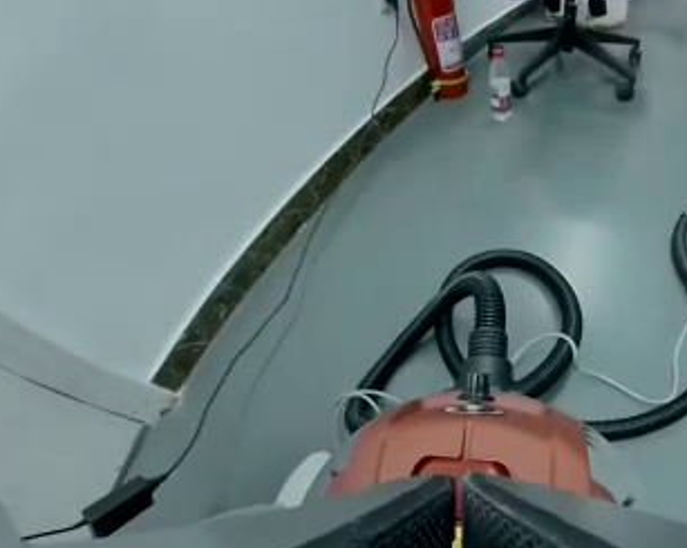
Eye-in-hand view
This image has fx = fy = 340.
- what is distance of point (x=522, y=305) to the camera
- Looking through the camera, point (x=522, y=305) is about 63.5 cm away.
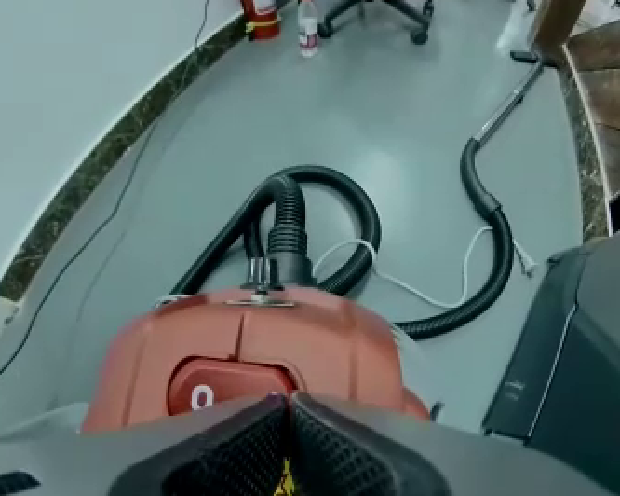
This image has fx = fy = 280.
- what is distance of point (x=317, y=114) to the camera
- Looking through the camera, point (x=317, y=114) is about 80.8 cm away.
